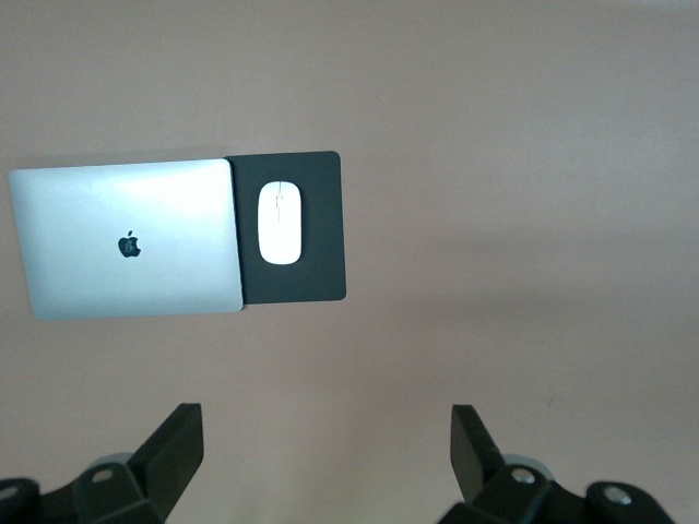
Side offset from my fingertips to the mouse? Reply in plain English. It's 9.0 cm left.
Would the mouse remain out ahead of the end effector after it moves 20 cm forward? Yes
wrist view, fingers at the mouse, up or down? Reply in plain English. Needs to go up.
